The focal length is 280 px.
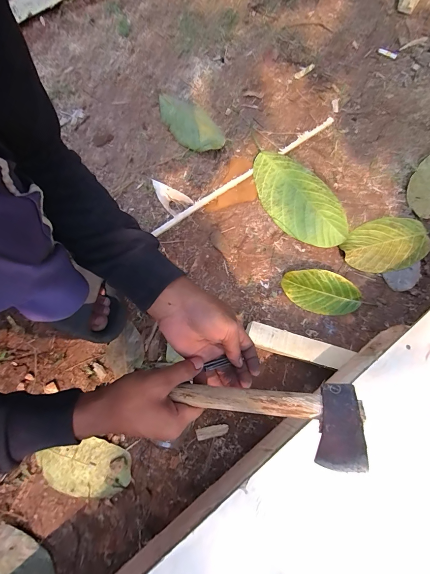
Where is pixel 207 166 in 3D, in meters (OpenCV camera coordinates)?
(-0.015, -0.255, 0.603)

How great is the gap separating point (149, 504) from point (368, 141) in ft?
2.659

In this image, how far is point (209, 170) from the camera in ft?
1.971

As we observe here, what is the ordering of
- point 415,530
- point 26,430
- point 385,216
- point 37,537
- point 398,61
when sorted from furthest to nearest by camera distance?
point 398,61, point 385,216, point 37,537, point 415,530, point 26,430

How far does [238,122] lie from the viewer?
61.9 centimetres

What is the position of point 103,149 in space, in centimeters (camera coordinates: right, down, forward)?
(-24.0, -29.7, 61.4)

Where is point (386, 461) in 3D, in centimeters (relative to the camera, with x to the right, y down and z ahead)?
(21.7, 22.0, 36.0)

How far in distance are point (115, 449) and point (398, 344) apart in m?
0.461

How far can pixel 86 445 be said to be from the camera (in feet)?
1.494

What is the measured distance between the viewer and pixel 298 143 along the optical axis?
2.003 feet

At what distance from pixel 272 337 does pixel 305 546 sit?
25.4cm

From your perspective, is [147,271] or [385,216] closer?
[147,271]

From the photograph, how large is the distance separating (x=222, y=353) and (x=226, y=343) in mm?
30

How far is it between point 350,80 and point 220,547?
35.65 inches

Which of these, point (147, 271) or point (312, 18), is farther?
point (312, 18)

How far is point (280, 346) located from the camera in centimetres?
45.3

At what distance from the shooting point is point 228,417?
19.12 inches

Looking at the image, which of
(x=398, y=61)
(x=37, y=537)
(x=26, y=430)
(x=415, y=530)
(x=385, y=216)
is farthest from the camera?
(x=398, y=61)

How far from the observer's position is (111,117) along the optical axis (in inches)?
24.43

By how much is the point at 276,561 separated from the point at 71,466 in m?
0.324

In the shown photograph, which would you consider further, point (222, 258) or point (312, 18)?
point (312, 18)

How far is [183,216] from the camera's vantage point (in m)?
0.559

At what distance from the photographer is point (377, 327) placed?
52.3 cm
